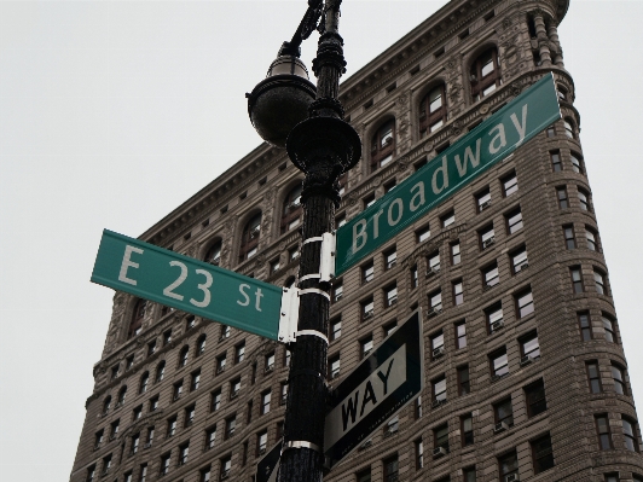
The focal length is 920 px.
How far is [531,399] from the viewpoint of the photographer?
4240 centimetres

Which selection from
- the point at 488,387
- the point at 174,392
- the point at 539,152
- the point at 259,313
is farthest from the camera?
the point at 174,392

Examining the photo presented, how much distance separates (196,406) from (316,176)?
57.7 meters

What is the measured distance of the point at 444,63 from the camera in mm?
68805

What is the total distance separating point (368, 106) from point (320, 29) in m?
62.9

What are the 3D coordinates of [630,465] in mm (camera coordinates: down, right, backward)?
(9195, 12630, -37794)

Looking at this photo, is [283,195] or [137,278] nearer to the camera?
[137,278]

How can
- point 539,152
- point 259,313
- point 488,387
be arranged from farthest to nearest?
1. point 539,152
2. point 488,387
3. point 259,313

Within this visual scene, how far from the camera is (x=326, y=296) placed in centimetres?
842

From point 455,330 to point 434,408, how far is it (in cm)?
479

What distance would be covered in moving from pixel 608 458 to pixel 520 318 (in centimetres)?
998

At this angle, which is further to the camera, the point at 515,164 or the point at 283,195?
the point at 283,195

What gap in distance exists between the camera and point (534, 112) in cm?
837

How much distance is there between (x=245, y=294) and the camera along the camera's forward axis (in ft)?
27.7

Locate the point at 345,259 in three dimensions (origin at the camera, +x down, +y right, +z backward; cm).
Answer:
(17, 22, -856)

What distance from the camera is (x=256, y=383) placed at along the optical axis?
6032 cm

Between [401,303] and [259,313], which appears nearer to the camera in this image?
[259,313]

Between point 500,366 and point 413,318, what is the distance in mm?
39214

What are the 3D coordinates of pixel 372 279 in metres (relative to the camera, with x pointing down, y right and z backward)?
(2.41, 3.20, -57.55)

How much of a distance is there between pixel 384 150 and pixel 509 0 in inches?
560

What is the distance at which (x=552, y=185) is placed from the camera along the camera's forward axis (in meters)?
51.2

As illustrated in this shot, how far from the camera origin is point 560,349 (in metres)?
42.5

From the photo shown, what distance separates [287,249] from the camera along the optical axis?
68.9 m
